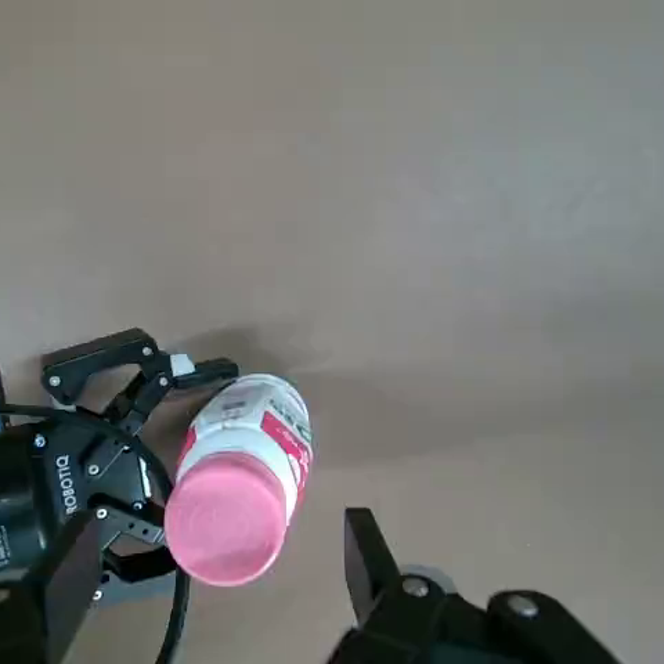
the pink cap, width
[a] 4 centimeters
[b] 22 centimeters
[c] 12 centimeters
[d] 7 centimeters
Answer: a
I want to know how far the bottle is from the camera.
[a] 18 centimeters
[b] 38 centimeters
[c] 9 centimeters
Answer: a
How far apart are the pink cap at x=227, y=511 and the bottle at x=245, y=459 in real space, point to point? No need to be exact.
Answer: 2 centimeters
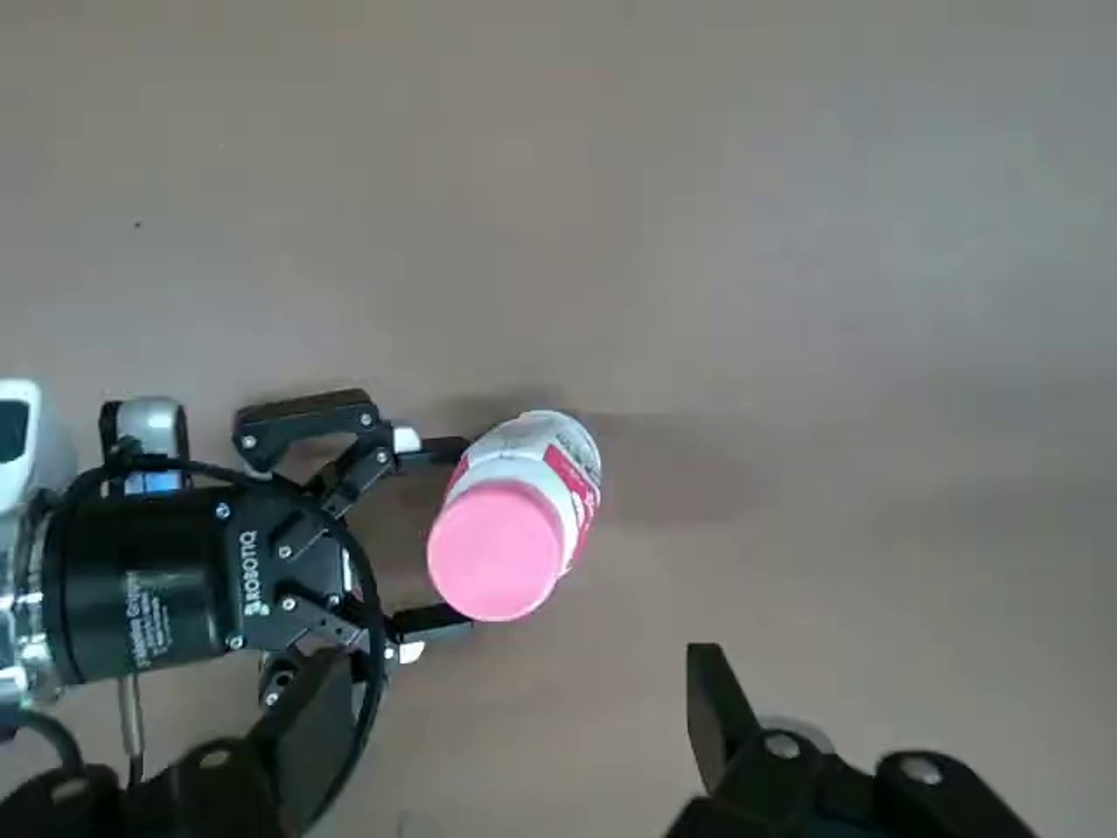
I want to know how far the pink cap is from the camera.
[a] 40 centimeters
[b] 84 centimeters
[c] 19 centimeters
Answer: c
